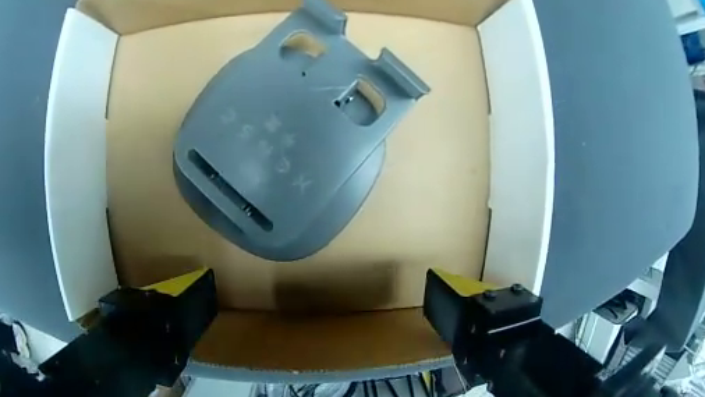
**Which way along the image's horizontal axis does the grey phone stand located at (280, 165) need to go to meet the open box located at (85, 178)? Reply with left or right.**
left

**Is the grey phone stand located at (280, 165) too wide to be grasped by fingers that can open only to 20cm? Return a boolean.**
false

